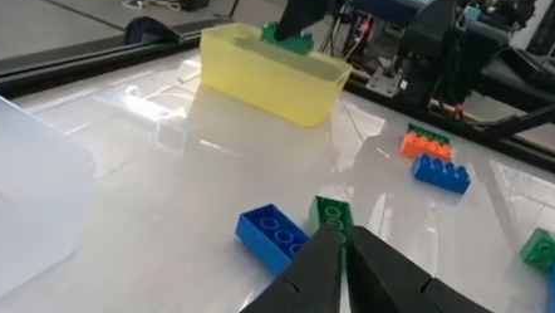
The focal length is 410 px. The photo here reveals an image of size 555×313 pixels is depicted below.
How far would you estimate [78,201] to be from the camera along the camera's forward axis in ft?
0.88

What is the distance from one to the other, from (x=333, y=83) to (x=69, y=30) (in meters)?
2.42

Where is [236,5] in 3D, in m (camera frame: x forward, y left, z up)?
(3.706, 0.356, 1.342)

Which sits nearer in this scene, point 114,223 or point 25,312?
point 25,312

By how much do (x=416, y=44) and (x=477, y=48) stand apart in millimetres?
133

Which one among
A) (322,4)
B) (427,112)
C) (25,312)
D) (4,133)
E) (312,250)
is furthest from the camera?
(427,112)

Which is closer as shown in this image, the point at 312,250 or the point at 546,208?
the point at 312,250

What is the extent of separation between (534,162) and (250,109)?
1.466 ft

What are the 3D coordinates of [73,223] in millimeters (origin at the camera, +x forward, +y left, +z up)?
(264, 128, -42)

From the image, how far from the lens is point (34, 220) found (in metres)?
0.24

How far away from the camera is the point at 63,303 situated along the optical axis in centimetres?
23.7

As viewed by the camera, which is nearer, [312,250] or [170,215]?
[312,250]

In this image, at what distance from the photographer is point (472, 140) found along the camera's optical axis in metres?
0.61

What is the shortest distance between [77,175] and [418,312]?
0.26 meters

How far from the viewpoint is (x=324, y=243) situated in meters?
0.09

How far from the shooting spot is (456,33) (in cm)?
60.6

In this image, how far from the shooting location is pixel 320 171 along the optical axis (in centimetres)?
44.0

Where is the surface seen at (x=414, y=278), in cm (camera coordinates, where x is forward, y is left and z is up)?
(7.2, -2.5, -2.2)

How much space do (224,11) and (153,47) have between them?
3.15 metres

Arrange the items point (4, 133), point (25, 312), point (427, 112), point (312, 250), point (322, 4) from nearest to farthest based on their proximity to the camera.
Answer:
point (312, 250) < point (25, 312) < point (4, 133) < point (322, 4) < point (427, 112)

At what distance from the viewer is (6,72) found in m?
0.41

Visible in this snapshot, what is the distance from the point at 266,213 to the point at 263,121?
217mm

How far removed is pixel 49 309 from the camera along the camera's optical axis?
23.2cm
